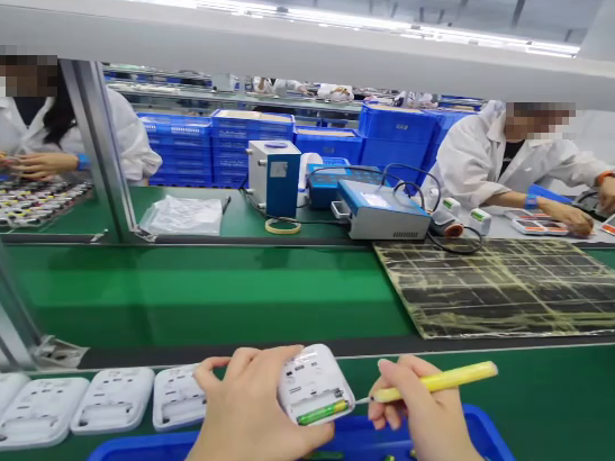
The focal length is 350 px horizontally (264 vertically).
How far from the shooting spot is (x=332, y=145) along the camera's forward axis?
265.8 cm

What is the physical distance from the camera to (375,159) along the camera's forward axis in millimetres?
2816

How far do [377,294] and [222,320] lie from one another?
403 mm

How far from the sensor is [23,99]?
944 millimetres

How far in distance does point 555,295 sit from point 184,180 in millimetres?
2956

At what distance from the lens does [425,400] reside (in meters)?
0.287

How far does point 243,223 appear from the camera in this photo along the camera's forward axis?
0.917m

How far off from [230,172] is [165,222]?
2.236 metres

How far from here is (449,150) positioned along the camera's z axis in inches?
43.36

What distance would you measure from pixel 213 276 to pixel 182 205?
0.280m

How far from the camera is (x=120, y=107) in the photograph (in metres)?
1.036

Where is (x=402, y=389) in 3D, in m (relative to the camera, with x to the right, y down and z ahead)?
(0.078, 0.170, 0.293)

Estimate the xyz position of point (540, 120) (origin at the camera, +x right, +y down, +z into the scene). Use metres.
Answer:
(0.685, -0.427, 0.974)

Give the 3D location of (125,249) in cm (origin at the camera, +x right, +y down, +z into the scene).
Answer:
(-39.3, 5.1, 80.0)

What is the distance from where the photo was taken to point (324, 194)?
0.954 m

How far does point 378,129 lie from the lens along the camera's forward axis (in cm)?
265.8
